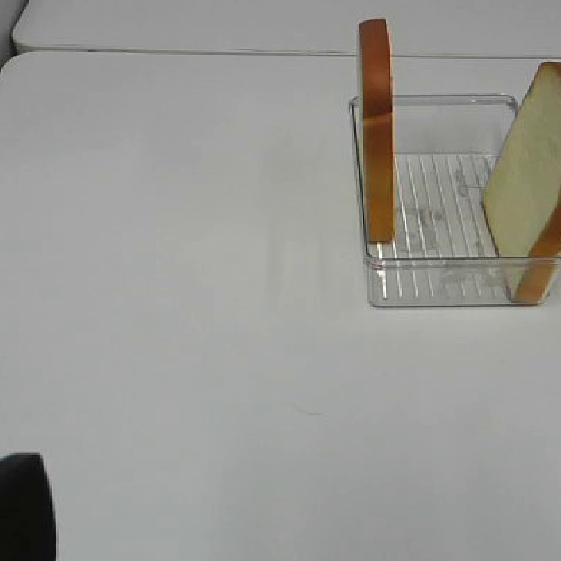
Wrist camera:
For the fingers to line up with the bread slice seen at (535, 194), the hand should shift 13.3 cm to the right.
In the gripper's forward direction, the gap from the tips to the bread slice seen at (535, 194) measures 35.1 cm.
